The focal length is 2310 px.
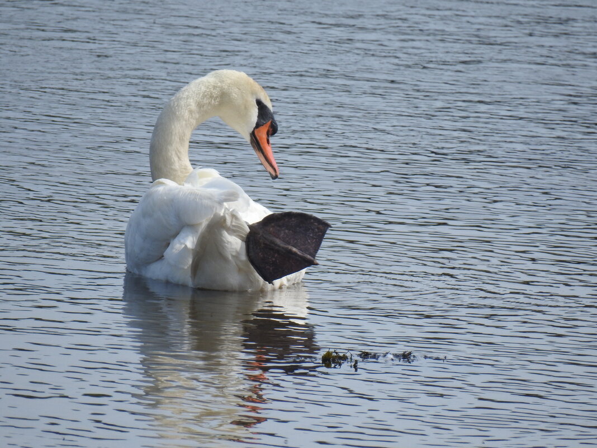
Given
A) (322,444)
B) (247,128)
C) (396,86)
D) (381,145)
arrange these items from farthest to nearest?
1. (396,86)
2. (381,145)
3. (247,128)
4. (322,444)

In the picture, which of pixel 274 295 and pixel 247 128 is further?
pixel 247 128

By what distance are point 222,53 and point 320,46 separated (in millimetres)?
3495

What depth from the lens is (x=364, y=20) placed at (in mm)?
45906

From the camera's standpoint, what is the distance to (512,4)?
51.9 m

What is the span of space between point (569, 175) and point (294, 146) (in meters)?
3.51

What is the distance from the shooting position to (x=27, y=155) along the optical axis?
2330 centimetres

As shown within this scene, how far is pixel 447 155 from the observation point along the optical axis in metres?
25.7

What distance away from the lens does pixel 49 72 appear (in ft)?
108

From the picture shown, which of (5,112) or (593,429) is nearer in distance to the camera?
(593,429)

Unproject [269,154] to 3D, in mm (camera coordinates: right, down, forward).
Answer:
(-248, -586, 19516)

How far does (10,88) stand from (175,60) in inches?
217

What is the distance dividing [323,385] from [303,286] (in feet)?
15.7

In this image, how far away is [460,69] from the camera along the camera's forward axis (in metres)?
37.2

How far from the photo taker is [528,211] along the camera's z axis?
21.1 m

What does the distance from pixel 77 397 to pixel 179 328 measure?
2.79m

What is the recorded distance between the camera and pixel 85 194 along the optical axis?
2089 cm

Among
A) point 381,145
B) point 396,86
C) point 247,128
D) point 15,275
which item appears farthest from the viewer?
point 396,86

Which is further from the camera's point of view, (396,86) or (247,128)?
(396,86)

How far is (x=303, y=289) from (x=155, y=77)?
16.6 metres

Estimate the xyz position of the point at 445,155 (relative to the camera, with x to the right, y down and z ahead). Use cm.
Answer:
(164, -76, 2570)

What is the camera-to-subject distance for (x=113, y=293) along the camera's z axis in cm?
1575

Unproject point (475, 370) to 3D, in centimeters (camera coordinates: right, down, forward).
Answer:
(100, 82, 1300)
